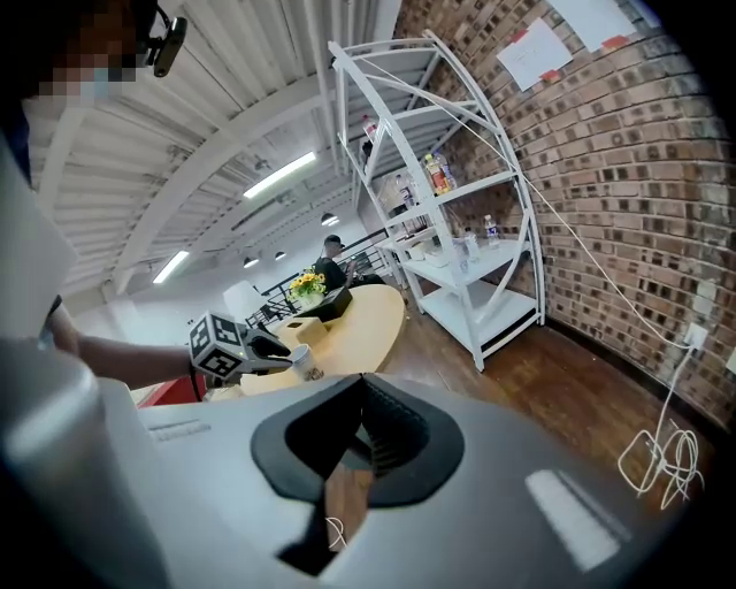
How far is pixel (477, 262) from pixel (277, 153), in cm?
approximately 314.0cm
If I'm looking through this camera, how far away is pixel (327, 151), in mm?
approximately 2732mm
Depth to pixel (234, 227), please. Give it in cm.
approximately 330.9cm
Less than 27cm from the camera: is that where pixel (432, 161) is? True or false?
false
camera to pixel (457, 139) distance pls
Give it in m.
approximately 0.860m
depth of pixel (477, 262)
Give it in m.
approximately 0.823m
